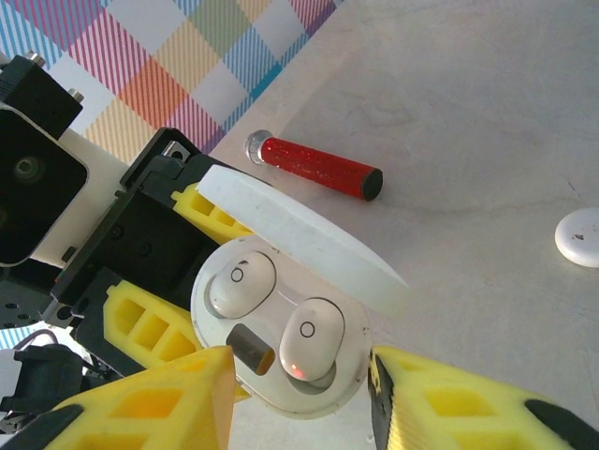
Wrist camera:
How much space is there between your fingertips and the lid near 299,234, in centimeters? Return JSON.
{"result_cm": 3.7}
